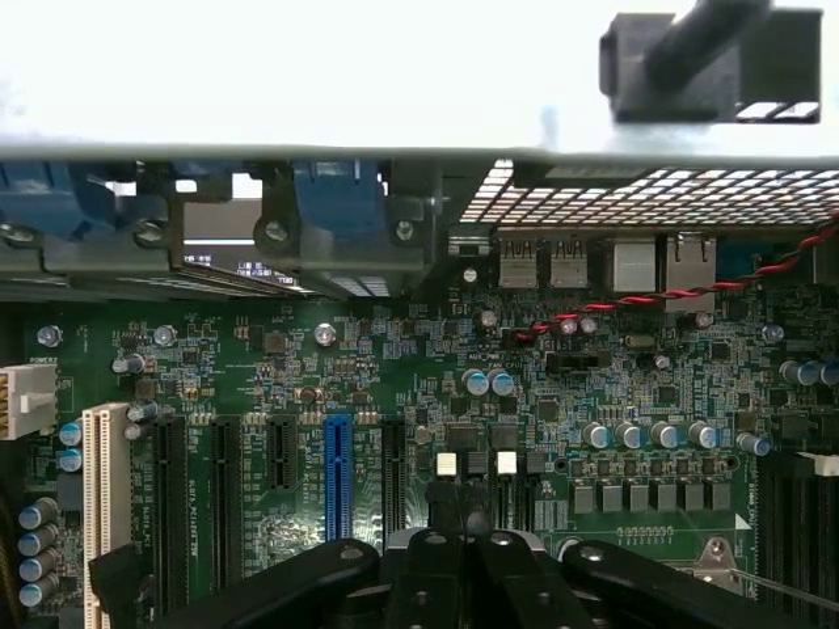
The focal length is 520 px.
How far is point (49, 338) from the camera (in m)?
0.18
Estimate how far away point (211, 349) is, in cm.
19.0
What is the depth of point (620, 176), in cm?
6.1
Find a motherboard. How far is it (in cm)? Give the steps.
Location: (257, 429)
Endpoints: (28, 468), (799, 435)
Size in pixels = sqrt((799 - 28)^2 + (468 - 435)^2) = 772 px
Physical size ≈ 28.7 cm
Depth = focal length * physical size / size in pixels = 520 * 28.7 / 772 = 19.3 cm
